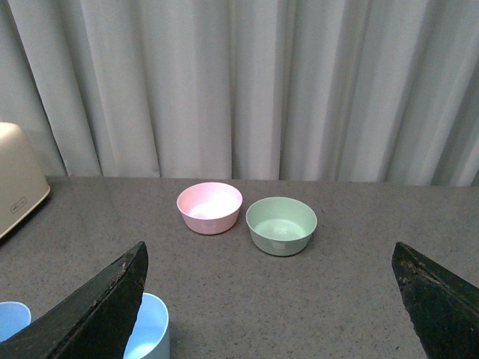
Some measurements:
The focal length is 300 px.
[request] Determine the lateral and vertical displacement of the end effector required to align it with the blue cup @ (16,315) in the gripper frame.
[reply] 0.244 meters left, 0.207 meters down
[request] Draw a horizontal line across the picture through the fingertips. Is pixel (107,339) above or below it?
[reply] below
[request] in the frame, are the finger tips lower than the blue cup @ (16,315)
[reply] no
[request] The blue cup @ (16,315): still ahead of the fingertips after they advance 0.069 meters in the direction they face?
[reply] yes
